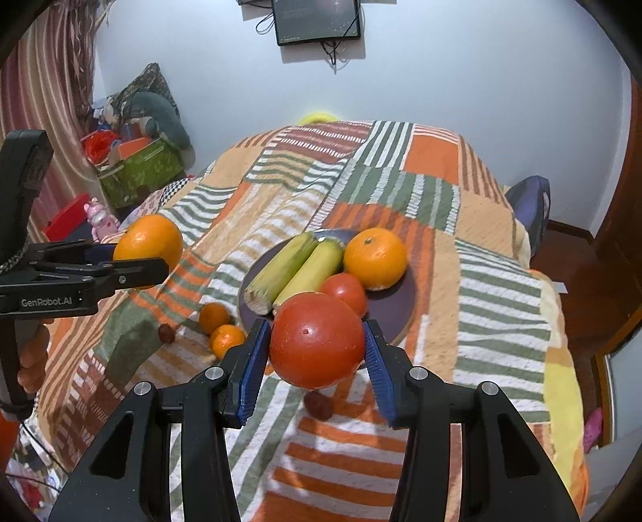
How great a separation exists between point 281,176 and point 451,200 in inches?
12.16

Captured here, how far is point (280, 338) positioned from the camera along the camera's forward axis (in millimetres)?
104

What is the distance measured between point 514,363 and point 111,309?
1.734ft

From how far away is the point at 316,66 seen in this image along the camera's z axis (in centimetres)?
93.2

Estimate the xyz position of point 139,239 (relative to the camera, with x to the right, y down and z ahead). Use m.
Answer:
(-0.123, -0.019, 0.142)

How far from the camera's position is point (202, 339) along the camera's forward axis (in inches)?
9.65

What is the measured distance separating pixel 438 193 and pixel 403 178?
71 mm

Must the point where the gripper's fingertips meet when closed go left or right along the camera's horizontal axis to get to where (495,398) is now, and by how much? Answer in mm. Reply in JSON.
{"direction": "right", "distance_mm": 56}

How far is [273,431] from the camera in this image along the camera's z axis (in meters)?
0.17

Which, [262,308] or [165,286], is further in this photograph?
[165,286]

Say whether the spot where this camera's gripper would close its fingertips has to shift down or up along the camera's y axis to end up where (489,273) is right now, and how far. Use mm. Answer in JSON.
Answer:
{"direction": "up", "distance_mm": 28}

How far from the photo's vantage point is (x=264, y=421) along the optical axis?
17.4 cm

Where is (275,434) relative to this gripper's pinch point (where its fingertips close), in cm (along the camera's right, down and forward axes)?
(-3.2, 9.8, 3.5)

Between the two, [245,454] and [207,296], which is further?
[207,296]

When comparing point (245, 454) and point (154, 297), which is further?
point (154, 297)

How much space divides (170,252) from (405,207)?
33.3 cm

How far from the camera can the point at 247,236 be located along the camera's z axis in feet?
1.22

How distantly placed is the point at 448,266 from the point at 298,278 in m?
0.18

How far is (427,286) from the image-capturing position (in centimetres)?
25.8

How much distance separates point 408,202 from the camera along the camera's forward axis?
0.37m

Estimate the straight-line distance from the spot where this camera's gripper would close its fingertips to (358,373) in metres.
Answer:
0.10

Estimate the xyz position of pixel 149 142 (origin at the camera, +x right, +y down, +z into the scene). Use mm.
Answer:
(-1019, -764, 1148)

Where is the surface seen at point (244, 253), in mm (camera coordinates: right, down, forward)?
(-93, -17, 322)

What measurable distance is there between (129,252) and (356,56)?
1262mm

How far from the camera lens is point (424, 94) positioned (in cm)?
90.9

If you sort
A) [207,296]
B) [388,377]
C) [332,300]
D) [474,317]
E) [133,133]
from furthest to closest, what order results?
[133,133] → [207,296] → [474,317] → [332,300] → [388,377]

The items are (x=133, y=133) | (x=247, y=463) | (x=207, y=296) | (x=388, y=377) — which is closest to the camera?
(x=388, y=377)
